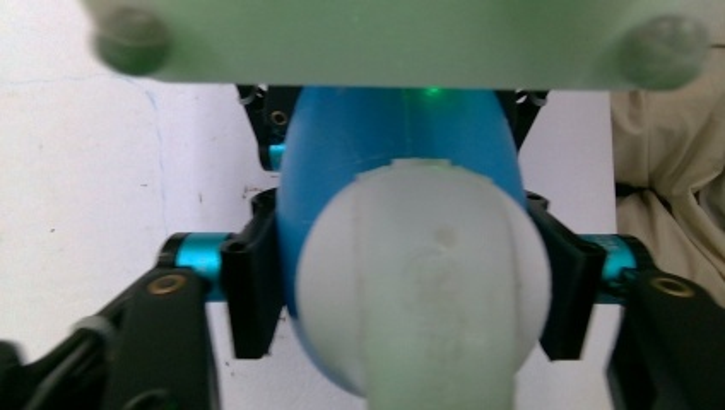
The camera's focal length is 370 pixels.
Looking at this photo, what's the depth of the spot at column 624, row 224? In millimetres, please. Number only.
389
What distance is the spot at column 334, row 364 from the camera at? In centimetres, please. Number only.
6.4
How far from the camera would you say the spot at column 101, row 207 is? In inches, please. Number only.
9.8
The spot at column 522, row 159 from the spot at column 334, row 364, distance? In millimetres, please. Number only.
219
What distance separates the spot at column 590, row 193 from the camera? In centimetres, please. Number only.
24.3
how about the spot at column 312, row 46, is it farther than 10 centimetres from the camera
no
